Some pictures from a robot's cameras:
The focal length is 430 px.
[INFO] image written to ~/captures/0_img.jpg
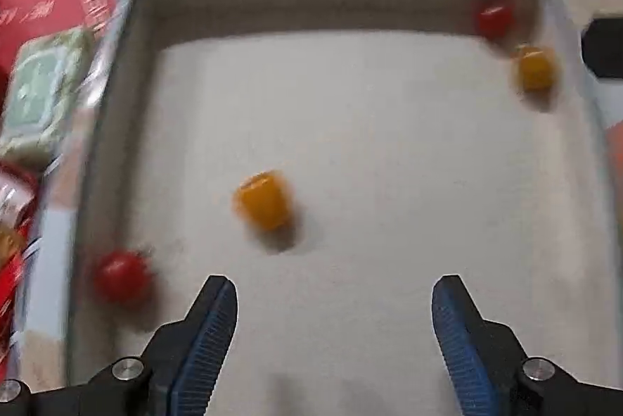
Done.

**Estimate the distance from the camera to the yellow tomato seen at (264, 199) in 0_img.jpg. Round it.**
6 inches

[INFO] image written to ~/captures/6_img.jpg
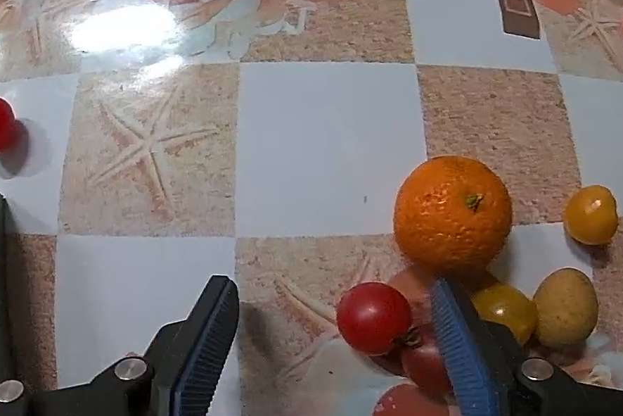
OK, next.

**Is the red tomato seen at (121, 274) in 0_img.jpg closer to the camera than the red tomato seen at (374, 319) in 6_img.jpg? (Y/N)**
N

